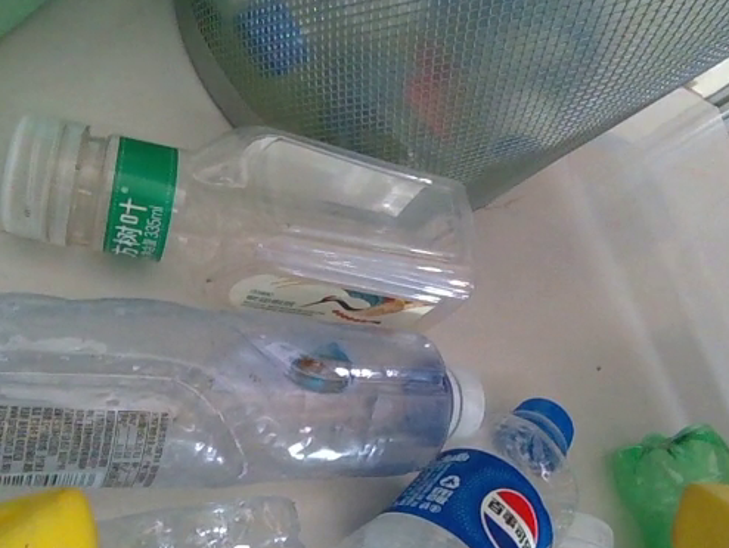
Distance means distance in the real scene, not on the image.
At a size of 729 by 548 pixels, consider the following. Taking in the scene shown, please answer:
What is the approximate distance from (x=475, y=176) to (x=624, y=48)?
86mm

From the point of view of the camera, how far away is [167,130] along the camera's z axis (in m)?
0.247

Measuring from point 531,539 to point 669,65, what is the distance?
0.171 m

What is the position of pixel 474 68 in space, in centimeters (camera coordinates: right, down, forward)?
(3.8, -7.0, 20.0)

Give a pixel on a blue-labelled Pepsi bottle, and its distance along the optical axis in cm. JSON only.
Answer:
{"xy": [490, 538], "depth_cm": 18.1}

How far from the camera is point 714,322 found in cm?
45.9

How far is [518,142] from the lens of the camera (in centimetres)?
24.1

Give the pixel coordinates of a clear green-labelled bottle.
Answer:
(254, 220)

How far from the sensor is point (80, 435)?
0.139 meters

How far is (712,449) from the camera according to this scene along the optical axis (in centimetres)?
28.4

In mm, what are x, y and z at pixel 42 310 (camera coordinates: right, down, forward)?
(-82, 9, 148)

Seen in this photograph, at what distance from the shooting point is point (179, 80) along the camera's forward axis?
26.1 cm

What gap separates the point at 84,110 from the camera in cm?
23.0

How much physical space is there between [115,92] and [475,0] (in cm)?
14.9

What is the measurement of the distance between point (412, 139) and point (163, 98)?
0.109 metres

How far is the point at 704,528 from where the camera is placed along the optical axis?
8.3 cm

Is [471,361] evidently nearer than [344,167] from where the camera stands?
No

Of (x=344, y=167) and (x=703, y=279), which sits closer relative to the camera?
(x=344, y=167)

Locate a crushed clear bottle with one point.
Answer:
(182, 390)

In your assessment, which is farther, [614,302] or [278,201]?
[614,302]
